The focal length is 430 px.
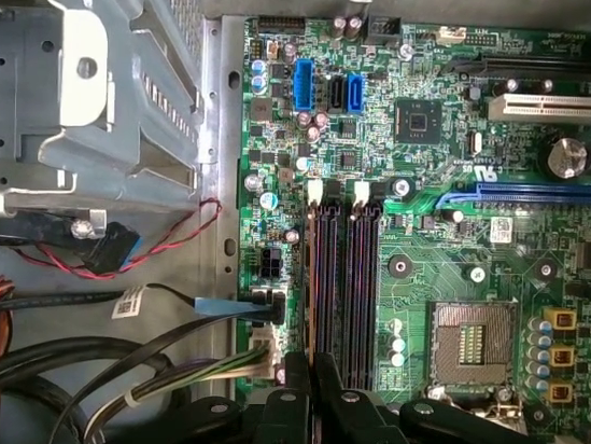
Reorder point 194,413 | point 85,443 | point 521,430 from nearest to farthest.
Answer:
point 194,413 → point 85,443 → point 521,430

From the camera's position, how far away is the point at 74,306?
21.2 cm

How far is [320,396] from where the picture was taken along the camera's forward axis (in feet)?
0.40

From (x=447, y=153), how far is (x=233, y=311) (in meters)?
0.13

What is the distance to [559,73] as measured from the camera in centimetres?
21.1

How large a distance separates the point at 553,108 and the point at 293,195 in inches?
5.06

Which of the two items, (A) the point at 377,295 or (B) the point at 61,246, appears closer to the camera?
(B) the point at 61,246

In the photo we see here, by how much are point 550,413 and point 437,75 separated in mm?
181

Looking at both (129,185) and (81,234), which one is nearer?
(129,185)

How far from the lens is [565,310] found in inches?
8.34

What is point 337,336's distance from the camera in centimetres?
20.6

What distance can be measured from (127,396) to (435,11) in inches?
8.36

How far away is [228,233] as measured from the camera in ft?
0.71

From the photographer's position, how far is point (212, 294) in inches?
8.56

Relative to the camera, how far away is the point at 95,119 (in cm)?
6.3

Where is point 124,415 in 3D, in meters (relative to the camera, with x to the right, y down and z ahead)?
(-0.089, 0.101, 0.214)

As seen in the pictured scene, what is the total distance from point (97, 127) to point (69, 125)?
0.01 m

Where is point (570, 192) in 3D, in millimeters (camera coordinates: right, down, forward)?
(132, -14, 209)

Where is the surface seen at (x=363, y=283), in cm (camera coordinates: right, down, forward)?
(3.2, 3.0, 20.5)

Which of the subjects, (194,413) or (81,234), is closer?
(194,413)

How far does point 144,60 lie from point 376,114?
129 millimetres

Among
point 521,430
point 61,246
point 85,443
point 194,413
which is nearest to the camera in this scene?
point 194,413

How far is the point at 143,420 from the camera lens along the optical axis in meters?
0.22
